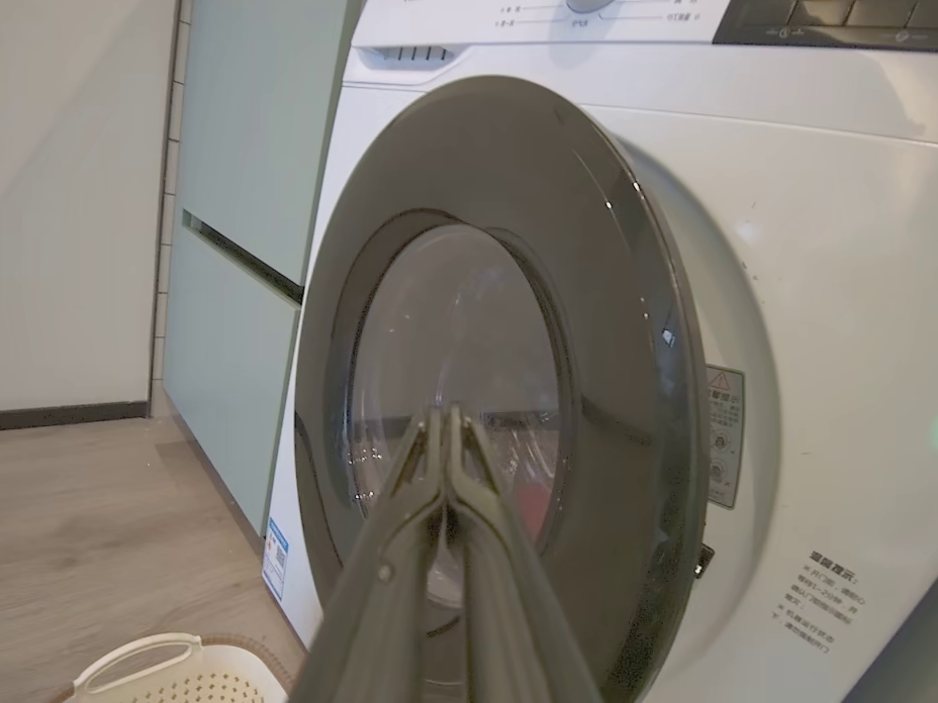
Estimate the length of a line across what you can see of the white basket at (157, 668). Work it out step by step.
Actual span ≈ 17.6 cm
Opposite edges: (87, 668), (269, 668)
Apparent span = 269 − 87 = 182 px
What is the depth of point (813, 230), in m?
0.251
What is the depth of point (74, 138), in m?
0.897
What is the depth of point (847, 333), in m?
0.243
